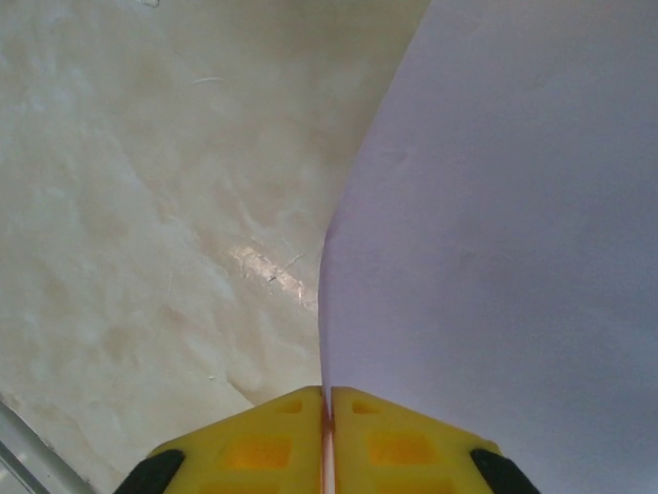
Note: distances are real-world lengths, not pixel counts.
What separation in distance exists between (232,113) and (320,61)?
0.031 metres

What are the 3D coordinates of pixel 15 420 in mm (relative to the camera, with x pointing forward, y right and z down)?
(179, -138, 77)

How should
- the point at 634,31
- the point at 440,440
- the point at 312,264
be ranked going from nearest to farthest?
1. the point at 440,440
2. the point at 634,31
3. the point at 312,264

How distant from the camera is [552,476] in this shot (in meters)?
0.104

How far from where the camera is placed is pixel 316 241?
0.390ft

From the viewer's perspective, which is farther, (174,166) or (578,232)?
(174,166)

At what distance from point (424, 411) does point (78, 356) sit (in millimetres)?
133

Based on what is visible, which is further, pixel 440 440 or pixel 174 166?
pixel 174 166

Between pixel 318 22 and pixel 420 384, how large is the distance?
0.102 metres

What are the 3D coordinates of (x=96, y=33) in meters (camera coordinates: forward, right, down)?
(0.138, -0.078, -0.072)

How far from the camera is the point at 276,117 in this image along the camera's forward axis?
0.119 m

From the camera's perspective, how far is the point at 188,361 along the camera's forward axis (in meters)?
0.140

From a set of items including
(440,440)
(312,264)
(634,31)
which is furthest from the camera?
(312,264)

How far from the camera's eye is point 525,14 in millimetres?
94

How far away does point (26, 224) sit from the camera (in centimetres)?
16.1

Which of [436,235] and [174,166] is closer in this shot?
[436,235]

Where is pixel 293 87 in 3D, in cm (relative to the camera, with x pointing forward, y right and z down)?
(11.6, -1.0, -4.4)

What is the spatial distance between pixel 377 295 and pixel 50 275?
0.429 ft

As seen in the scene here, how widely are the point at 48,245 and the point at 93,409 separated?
2.61 inches

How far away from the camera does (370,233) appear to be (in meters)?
0.113

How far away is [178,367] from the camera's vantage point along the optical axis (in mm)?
142

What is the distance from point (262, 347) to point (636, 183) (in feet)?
0.350

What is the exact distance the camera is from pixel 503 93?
9.7 cm
